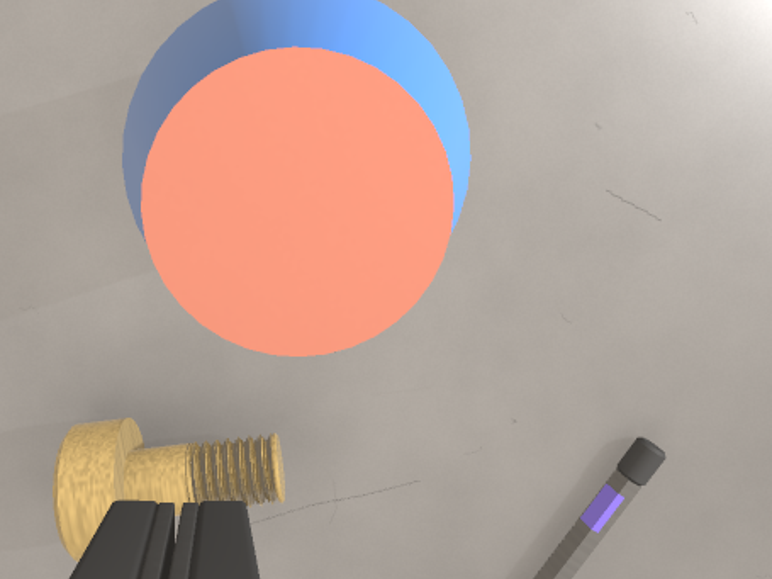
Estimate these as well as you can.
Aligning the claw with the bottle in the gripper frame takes 1.5 centimetres to the right and 5.9 centimetres up.
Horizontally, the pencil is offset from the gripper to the right.
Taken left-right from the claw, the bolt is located 1.8 centimetres to the left.
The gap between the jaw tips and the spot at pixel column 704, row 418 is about 19.1 centimetres.
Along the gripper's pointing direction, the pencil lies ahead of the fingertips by 11.1 centimetres.
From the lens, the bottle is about 7.1 centimetres away.
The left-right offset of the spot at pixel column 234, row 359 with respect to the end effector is 0.4 centimetres to the right.
